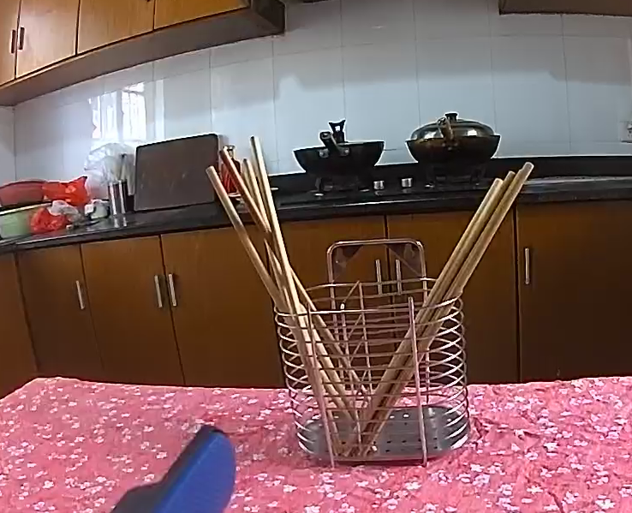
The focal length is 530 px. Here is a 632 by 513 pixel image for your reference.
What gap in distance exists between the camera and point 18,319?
6.315ft

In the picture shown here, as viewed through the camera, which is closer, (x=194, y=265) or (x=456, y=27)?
(x=194, y=265)

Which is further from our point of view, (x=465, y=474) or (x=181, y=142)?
(x=181, y=142)

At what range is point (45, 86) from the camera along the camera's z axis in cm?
227.7

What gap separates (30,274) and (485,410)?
1.986 m

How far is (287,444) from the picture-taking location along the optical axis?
0.451 m

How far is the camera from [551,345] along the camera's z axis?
1481 mm

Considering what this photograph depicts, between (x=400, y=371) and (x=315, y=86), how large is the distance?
6.133 feet

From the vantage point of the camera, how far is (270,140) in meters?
2.176

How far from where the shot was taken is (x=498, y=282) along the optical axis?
1484mm

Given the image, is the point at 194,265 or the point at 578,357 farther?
the point at 194,265

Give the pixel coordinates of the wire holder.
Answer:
(379, 378)

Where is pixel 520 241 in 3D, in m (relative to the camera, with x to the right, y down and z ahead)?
(0.590, -0.046, 1.448)

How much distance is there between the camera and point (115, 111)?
235.8 cm

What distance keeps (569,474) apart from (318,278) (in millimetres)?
1295

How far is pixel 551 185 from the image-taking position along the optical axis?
154.6 cm

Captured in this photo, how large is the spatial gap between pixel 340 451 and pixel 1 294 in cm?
193.9

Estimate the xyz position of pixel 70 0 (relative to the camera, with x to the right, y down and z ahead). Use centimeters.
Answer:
(-113.9, -108.7, 192.6)
